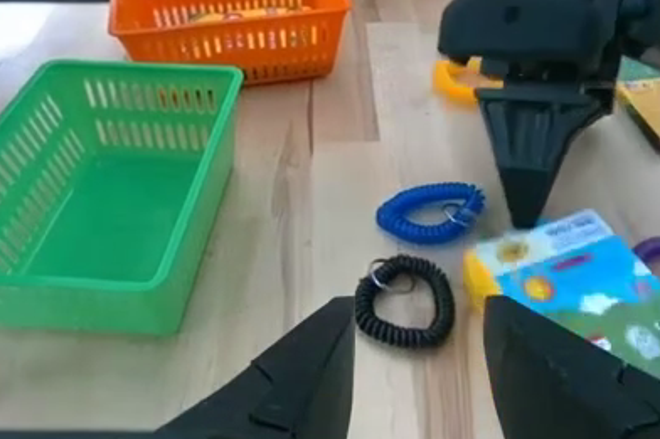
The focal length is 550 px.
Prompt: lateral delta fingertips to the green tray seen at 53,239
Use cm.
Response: 18.0cm left or so.

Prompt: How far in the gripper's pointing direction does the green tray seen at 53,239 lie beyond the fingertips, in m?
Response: 0.168m along the approach axis.

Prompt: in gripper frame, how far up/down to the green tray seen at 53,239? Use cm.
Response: Move the gripper 5.2cm down.

